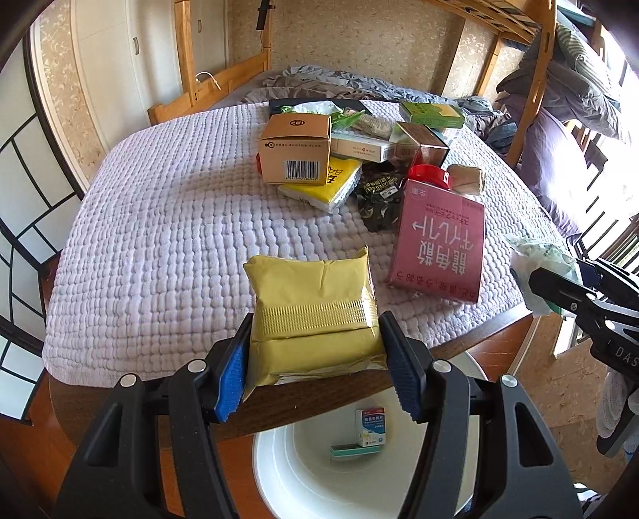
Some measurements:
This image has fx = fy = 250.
[request] How far does the gold packet at x=316, y=308 lie from the point of view of this shot? Round it. Answer in a sentence.
[reply] In camera coordinates, the gold packet at x=316, y=308 has a depth of 10cm.
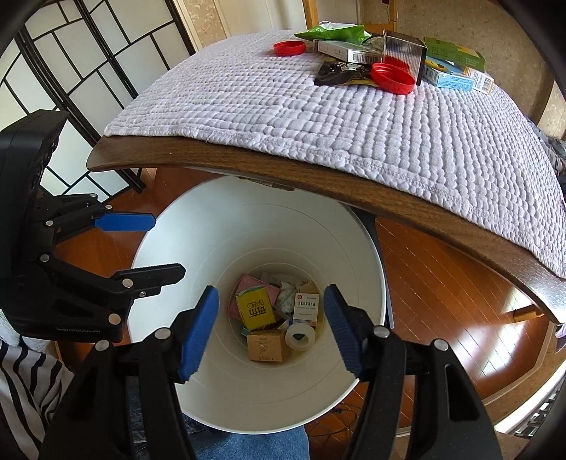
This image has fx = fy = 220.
[request] How far does the white bin at x=247, y=219 lie from the point of view of this shot? Round it. Answer in a sentence.
[reply] In camera coordinates, the white bin at x=247, y=219 has a depth of 30cm.
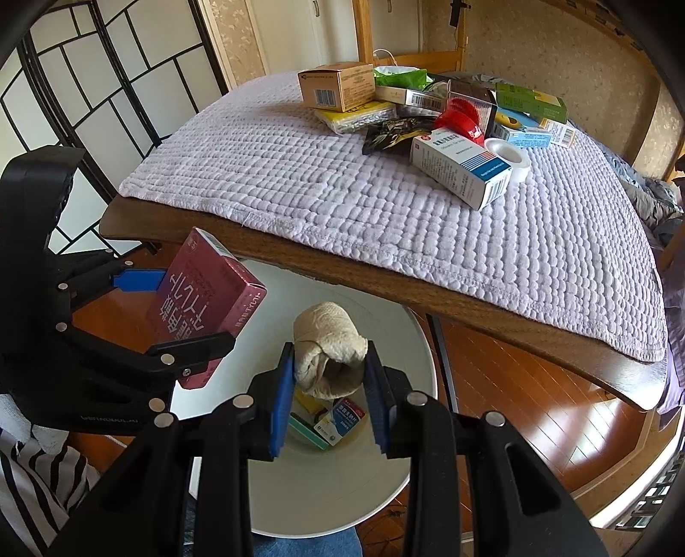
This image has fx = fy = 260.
[request] How far does the quilted lilac mat at x=343, y=184 lie from the point of view of this shot? Round it. Answer in a sentence.
[reply] In camera coordinates, the quilted lilac mat at x=343, y=184 has a depth of 19cm.
